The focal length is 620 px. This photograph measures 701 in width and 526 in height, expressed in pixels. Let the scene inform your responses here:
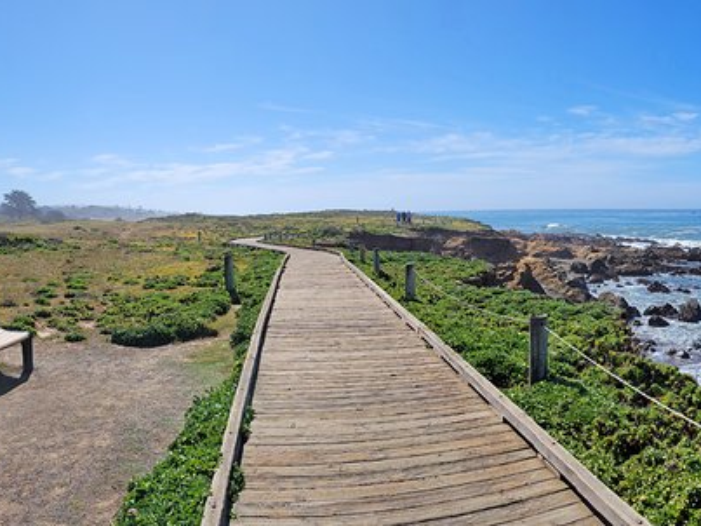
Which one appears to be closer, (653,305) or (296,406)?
(296,406)

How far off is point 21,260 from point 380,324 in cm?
2146

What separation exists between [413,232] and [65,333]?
39.1m

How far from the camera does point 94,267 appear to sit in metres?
26.8

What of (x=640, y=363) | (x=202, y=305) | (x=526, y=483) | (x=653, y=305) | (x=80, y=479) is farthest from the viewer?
(x=653, y=305)

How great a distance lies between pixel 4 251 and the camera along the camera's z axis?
31955 mm

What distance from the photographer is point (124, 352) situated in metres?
12.4

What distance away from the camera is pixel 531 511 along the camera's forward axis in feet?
16.7

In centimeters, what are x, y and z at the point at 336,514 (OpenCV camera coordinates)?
(-10, 207, 516)

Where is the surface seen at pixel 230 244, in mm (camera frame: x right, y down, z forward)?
(-7728, -1192, 41953)

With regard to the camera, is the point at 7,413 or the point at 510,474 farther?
the point at 7,413

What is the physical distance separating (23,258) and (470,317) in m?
22.4

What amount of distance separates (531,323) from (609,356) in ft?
12.9

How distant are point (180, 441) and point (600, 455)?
4.54 meters

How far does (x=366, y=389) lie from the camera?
27.7ft

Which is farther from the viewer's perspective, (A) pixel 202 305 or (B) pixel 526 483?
(A) pixel 202 305

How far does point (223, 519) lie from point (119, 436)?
351cm

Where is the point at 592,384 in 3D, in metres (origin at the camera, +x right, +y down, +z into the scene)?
(3.81, 1.90, 9.39)

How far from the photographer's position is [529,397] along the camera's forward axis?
8.05 m

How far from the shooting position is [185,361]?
38.5 ft

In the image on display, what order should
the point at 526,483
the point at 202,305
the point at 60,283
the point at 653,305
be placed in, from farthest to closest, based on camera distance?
1. the point at 653,305
2. the point at 60,283
3. the point at 202,305
4. the point at 526,483

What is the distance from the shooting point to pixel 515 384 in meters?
9.04

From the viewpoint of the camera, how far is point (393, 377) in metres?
8.95
